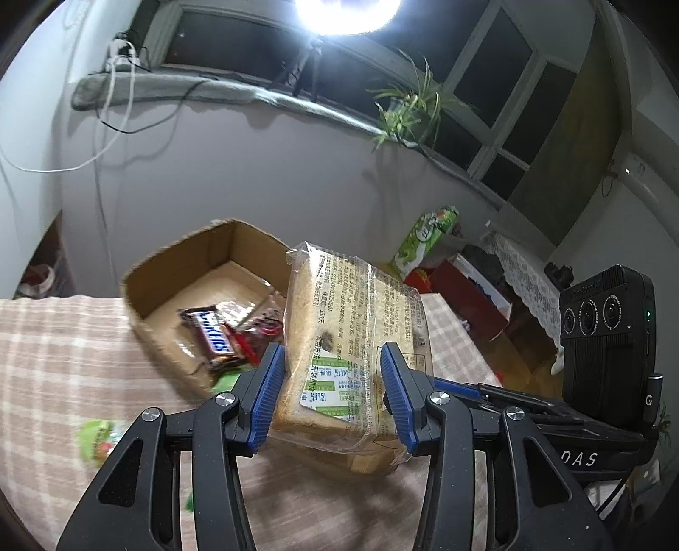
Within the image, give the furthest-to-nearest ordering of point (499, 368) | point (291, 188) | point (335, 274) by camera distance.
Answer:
1. point (499, 368)
2. point (291, 188)
3. point (335, 274)

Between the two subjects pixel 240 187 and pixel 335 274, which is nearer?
pixel 335 274

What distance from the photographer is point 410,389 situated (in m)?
0.086

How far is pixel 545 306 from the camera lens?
2.815 ft

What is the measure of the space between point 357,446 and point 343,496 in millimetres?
116

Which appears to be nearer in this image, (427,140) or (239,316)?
(239,316)

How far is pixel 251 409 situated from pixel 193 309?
183mm

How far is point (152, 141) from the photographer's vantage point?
39.0 centimetres

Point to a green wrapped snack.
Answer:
[100,437]

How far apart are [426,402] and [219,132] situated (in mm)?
584

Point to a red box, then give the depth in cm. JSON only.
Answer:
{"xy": [458, 288], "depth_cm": 77.5}

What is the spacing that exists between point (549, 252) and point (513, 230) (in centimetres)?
58.5

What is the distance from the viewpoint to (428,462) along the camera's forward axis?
8.45 inches

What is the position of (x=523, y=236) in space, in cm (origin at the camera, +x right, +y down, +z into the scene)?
(101.3, -24.7, 112.4)

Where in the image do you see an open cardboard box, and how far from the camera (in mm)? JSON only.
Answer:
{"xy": [170, 271], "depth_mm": 220}

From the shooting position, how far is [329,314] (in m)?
0.137

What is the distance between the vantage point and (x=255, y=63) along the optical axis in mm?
862

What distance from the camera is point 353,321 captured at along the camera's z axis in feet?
0.462

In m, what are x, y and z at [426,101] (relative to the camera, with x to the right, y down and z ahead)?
(0.249, -0.488, 0.551)

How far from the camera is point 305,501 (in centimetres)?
15.4

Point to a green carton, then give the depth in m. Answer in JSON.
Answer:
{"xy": [425, 237], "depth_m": 0.861}
